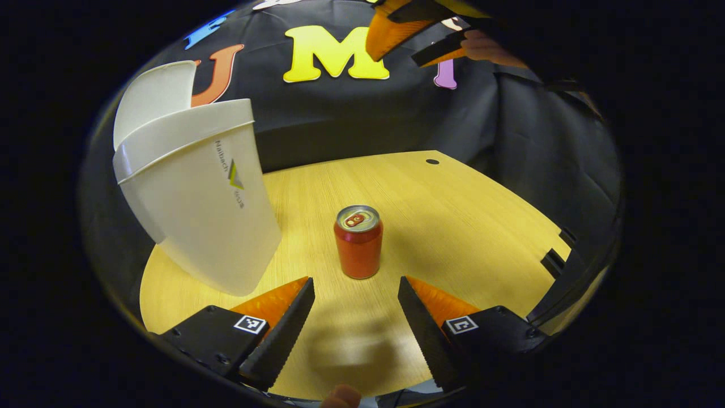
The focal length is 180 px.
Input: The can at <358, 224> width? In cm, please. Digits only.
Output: 5.3
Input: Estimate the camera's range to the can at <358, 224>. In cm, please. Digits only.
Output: 19.8
